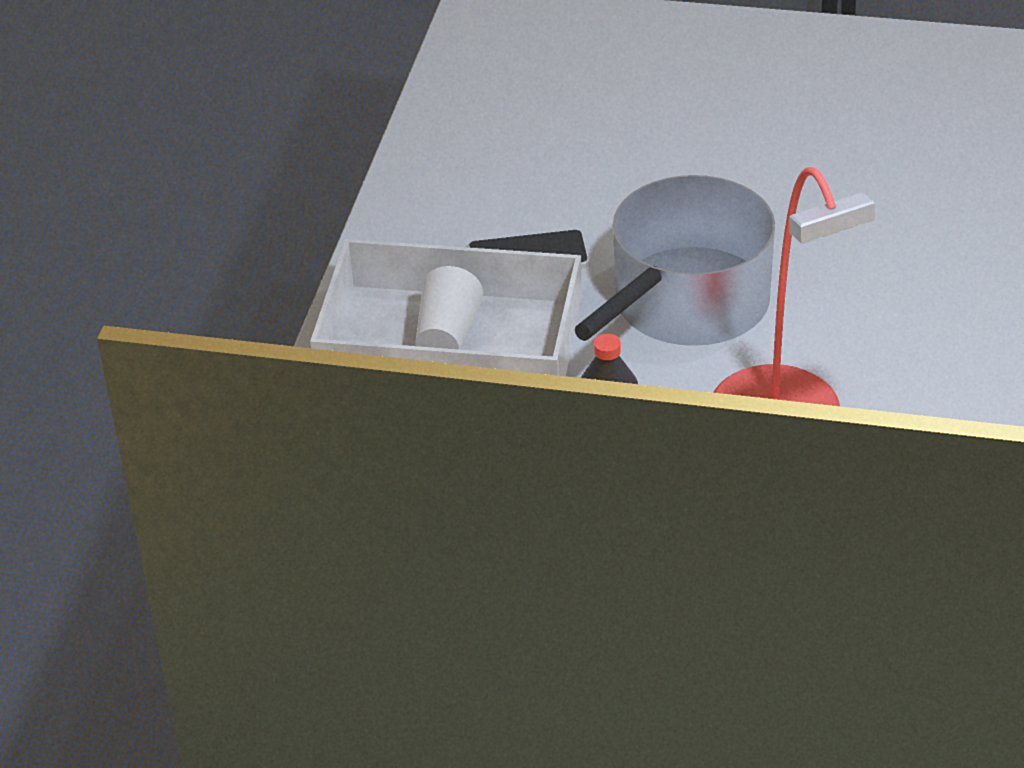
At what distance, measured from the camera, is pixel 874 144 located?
3.367 metres

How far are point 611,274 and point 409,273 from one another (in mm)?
259

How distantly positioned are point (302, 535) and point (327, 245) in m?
1.828

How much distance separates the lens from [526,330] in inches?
122.06

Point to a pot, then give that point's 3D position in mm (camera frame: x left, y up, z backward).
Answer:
(690,243), at (-230, 181, -3206)

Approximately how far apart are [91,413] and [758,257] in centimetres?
143.3

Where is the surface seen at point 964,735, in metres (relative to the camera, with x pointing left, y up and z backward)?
(-0.465, -0.361, -2.555)

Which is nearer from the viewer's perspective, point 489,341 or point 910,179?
point 489,341

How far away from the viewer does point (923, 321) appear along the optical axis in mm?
3087

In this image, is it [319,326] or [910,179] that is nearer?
[319,326]

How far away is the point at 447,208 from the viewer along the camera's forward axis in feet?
10.824

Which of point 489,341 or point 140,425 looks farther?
point 489,341

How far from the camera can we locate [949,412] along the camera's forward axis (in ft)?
9.711

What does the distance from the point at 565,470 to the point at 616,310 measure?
1.755 ft

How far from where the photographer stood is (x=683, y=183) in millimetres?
3145

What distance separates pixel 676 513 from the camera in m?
2.432

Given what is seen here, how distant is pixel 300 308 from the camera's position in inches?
166.16

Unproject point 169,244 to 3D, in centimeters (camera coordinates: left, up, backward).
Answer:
(60.1, 24.5, -436.8)
